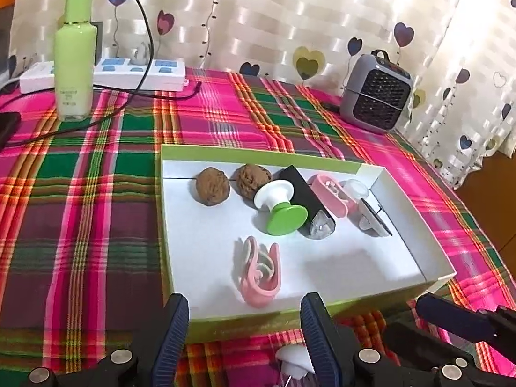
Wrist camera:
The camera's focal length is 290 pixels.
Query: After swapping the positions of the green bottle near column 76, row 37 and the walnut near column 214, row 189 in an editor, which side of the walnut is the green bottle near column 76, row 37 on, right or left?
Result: right
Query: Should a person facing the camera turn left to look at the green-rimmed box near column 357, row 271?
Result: yes
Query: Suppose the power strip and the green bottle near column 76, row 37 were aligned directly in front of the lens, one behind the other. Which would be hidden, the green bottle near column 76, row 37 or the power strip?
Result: the power strip
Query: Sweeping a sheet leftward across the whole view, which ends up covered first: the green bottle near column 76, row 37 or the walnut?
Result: the walnut
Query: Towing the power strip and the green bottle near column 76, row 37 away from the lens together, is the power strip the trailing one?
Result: no
